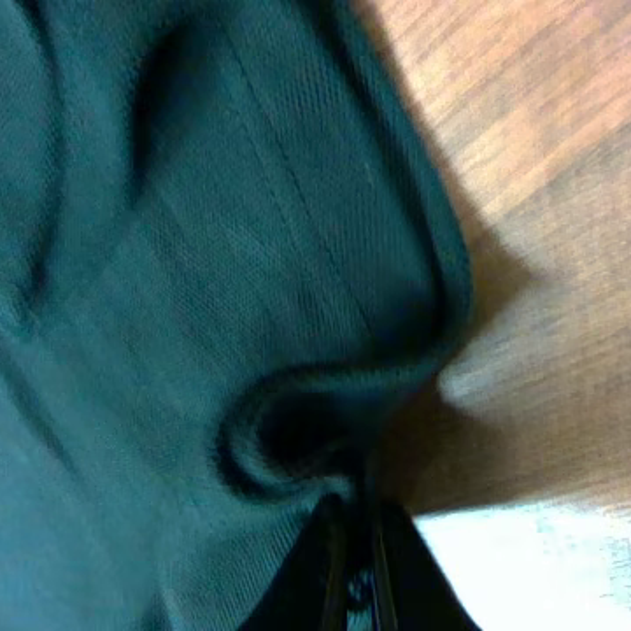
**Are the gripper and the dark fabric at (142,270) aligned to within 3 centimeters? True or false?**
false

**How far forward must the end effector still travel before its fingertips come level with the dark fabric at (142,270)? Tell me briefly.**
2.4 centimeters from the fingertips.

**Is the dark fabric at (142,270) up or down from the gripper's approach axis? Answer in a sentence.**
It's up in the gripper's frame.

